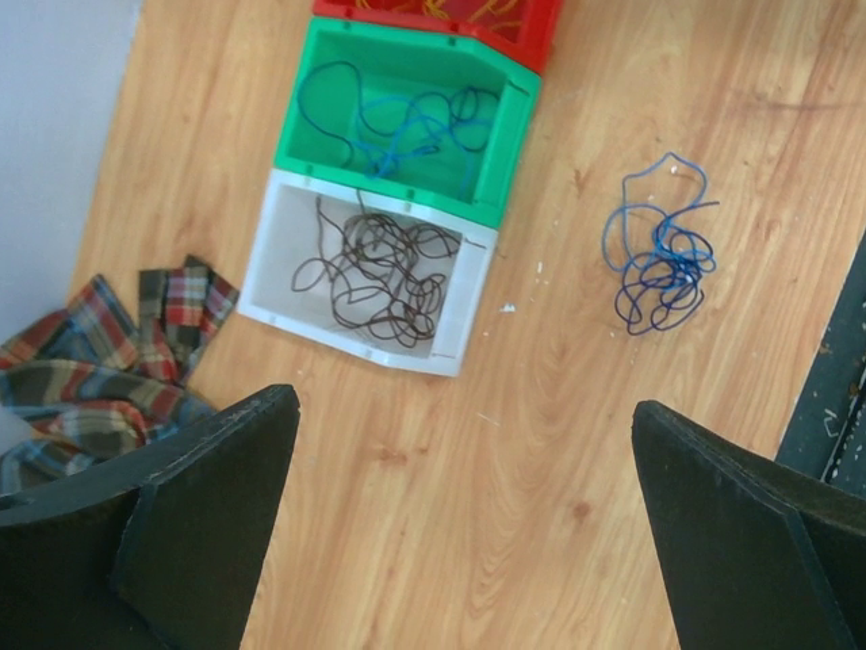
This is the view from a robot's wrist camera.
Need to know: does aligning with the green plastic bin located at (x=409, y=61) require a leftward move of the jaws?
Yes
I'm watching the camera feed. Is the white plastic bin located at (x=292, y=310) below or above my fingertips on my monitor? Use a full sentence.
The white plastic bin located at (x=292, y=310) appears above the fingertips in the shot.
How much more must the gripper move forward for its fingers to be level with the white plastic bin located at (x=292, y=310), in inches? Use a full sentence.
The forward distance from the fingertips along the gripper's axis to the white plastic bin located at (x=292, y=310) is 9.4 inches.
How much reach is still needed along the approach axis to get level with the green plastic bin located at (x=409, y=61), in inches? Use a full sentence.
Along the gripper's pointing direction, the green plastic bin located at (x=409, y=61) lies ahead of the fingertips by 14.8 inches.
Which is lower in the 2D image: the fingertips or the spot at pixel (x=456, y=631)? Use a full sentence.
The spot at pixel (x=456, y=631) is lower in the 2D image.
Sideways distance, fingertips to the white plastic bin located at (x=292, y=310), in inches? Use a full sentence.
In the left-right direction, the white plastic bin located at (x=292, y=310) is displaced from the claw by 5.7 inches to the left.
